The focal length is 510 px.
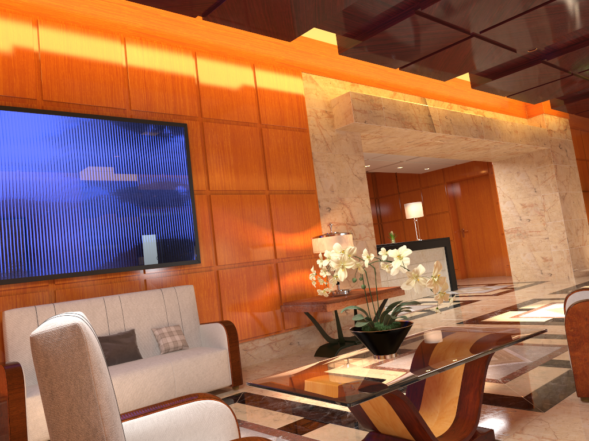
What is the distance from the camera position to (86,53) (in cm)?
477

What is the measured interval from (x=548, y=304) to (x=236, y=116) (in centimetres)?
513

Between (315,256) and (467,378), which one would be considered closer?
(467,378)

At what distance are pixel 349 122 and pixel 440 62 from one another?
136 centimetres

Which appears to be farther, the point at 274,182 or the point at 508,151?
the point at 508,151

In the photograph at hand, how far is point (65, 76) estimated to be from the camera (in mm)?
4606

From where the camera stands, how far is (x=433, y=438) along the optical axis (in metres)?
2.32

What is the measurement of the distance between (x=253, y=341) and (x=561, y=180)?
8340 mm

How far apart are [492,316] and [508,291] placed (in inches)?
116

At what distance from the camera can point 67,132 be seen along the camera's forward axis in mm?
4479

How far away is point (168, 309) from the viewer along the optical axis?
455 centimetres

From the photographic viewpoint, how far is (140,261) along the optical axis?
471 centimetres

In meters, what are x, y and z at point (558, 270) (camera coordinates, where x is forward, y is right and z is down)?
(10.64, 5.52, 1.48)

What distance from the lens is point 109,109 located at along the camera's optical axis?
15.9 feet

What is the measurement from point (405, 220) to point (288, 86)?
958 centimetres

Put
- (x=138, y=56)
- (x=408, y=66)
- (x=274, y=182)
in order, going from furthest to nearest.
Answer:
(x=408, y=66) > (x=274, y=182) > (x=138, y=56)

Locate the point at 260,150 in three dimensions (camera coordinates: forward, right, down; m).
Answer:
(5.95, -0.40, -0.58)

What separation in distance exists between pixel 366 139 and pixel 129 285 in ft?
14.4

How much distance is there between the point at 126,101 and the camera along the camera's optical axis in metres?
4.97

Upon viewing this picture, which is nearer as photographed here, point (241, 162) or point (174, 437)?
point (174, 437)

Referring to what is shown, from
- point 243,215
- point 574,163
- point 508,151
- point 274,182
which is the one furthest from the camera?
point 574,163

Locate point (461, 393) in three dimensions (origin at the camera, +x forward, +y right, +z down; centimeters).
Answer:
(267, 88, 102)

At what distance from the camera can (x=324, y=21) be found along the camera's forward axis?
5116 millimetres
